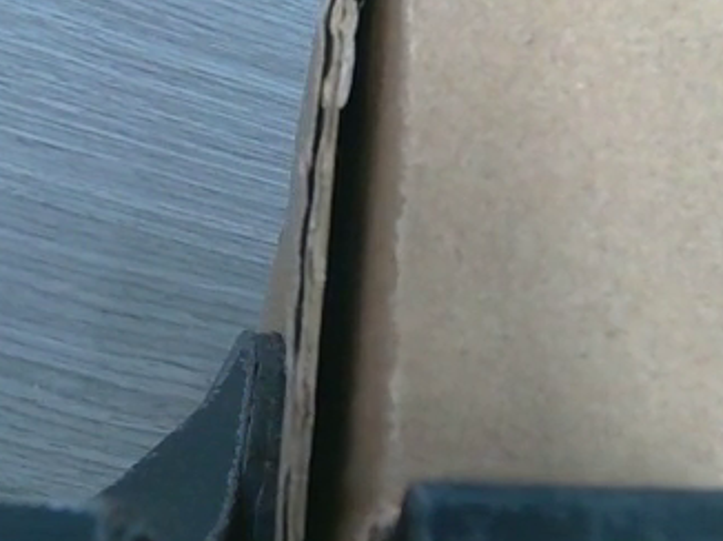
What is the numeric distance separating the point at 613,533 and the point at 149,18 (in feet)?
0.81

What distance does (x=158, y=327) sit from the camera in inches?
8.84

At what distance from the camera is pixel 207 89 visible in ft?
0.82

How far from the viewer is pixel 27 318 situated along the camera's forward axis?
215 mm

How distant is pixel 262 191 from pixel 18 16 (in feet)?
0.28

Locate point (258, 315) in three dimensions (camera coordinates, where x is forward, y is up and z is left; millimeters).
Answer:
(234, -12, 28)

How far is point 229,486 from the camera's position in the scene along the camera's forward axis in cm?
8.5

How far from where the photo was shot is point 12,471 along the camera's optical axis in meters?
0.20

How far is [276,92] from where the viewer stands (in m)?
0.26

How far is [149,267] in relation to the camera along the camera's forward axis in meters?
0.23

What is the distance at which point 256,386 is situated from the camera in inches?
4.75

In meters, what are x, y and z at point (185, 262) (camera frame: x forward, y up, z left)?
(0.232, 0.002, 0.047)

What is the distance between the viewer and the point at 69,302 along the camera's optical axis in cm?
22.0

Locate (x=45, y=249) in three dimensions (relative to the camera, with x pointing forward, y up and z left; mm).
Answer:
(222, 5, 82)
